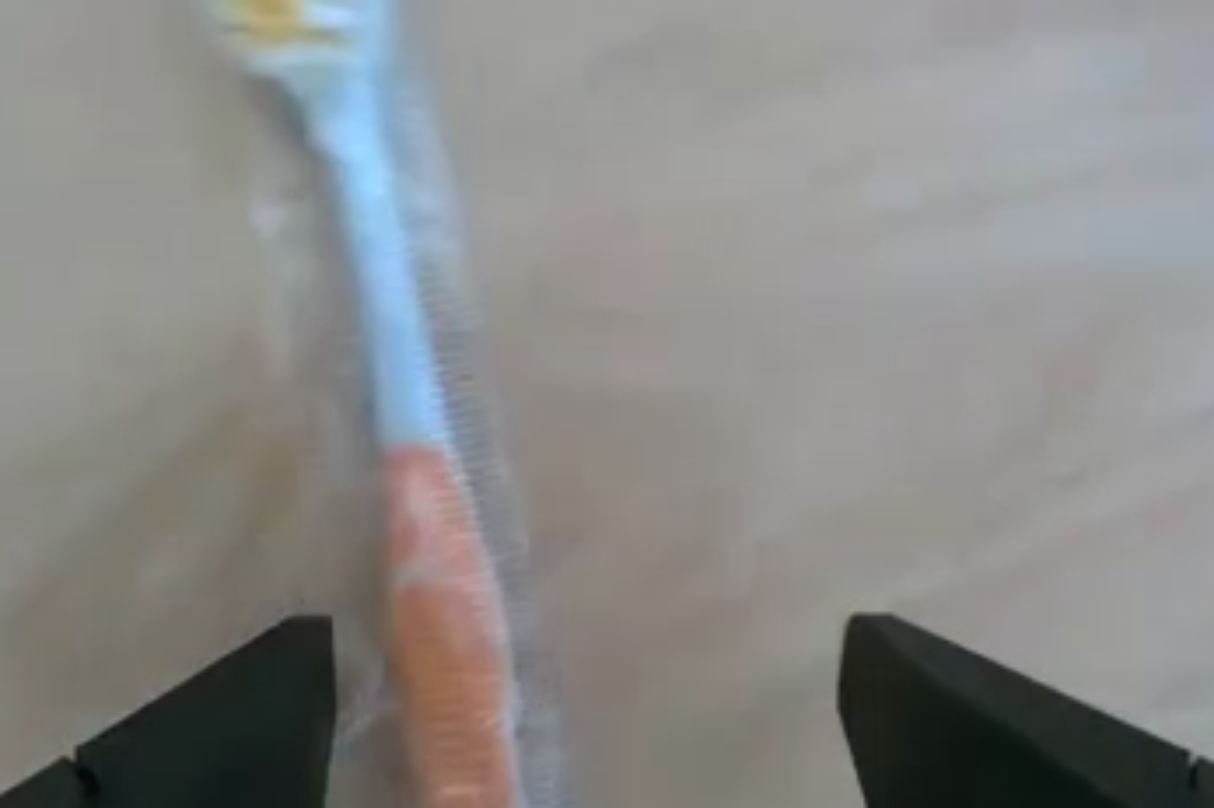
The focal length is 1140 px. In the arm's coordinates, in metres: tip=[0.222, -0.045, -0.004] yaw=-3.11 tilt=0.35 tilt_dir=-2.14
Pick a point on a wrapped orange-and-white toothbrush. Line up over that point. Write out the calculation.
Wrapped orange-and-white toothbrush: at (400, 414)
Going straight down, the gripper lands at: (558, 630)
Offset right in the picture ≈ -0.017 m
Offset up in the picture ≈ 0.023 m
Picture right, in the arm's axes = (cos(yaw), sin(yaw)) = (cos(-3.11), sin(-3.11)) = (-1.000, -0.032)
Picture up, in the arm's axes = (-sin(yaw), cos(yaw)) = (0.032, -1.000)
Move = offset right · picture right + offset up · picture up = -0.017 · (-1.000, -0.032) + 0.023 · (0.032, -1.000) = (0.018, -0.022) m
New position = tip + move = (0.222, -0.045) + (0.018, -0.022) = (0.240, -0.067) m
Distance to move = √(0.018² + (-0.022)²) = 0.028 m
Lined up to begin with (within 0.02 m)? 0.028 ≥ 0.02, so no
